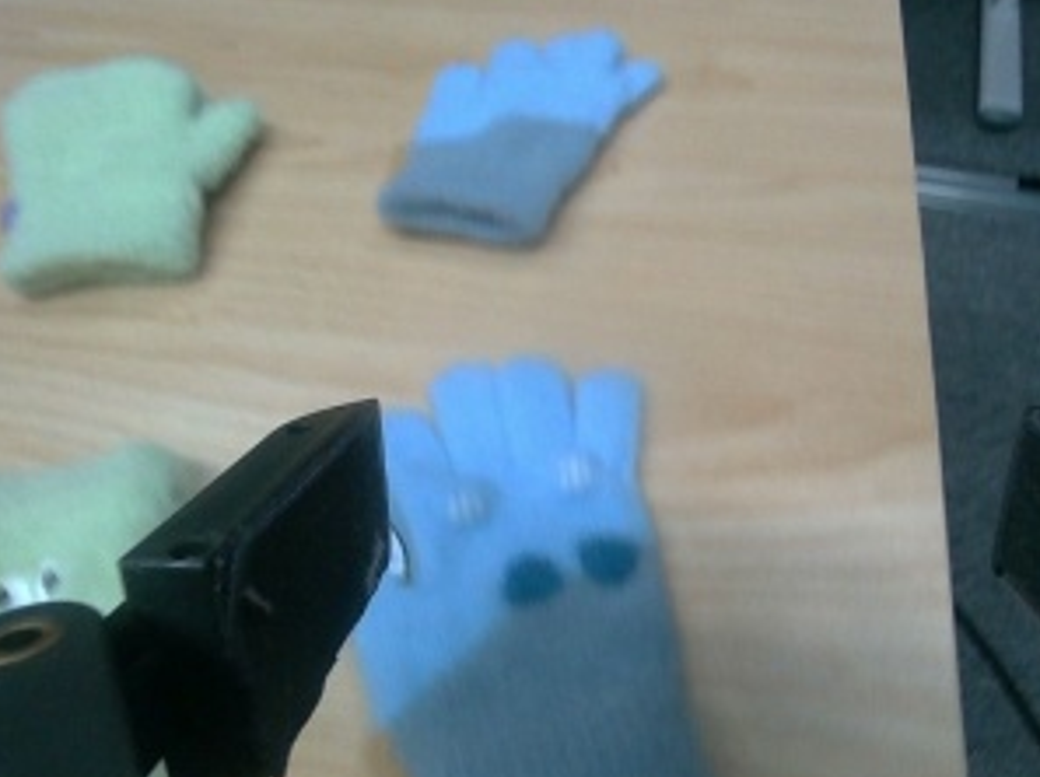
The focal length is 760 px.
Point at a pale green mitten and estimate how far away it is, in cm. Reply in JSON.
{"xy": [124, 145], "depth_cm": 26.3}
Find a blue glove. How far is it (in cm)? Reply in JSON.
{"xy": [520, 117], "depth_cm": 27.9}
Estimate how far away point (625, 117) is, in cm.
29.9
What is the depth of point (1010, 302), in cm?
107.8
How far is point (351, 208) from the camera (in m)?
0.270
